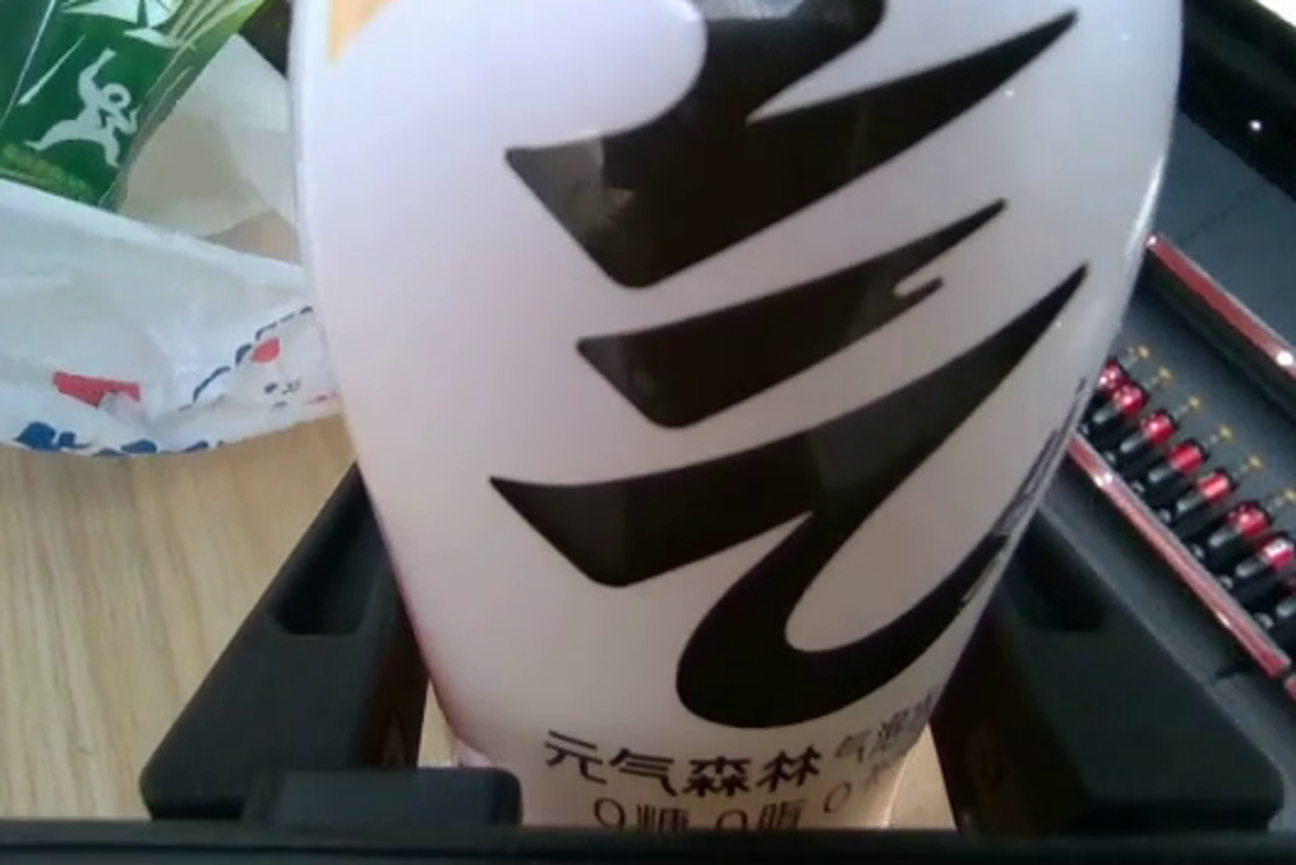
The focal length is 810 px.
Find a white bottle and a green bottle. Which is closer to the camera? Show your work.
White bottle: pixel (723, 219), depth ~ 4.9 cm
Green bottle: pixel (72, 69), depth ~ 26.5 cm
Comparison: 4.9 < 26.5
Closer: white bottle
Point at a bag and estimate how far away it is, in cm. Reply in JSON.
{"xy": [50, 324], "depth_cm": 22.0}
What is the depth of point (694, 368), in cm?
5.4
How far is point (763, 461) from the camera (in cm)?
5.8
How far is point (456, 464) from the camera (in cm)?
6.2
